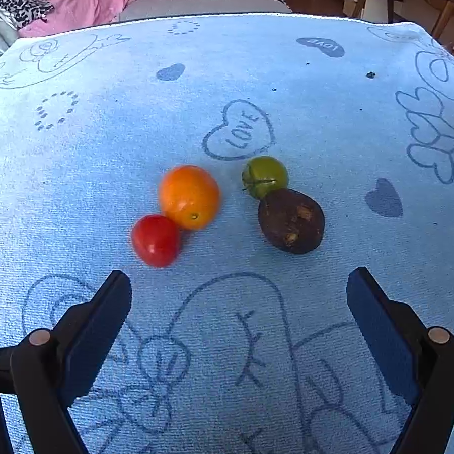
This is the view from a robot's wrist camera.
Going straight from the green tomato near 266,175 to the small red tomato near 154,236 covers 7.7 cm.
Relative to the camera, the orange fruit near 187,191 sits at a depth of 17.1 cm.
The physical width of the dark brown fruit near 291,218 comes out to 3.9 cm.
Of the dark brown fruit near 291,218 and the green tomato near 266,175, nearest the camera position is the dark brown fruit.
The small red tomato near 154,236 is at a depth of 15.7 cm.
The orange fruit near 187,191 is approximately 3.7 cm in width.
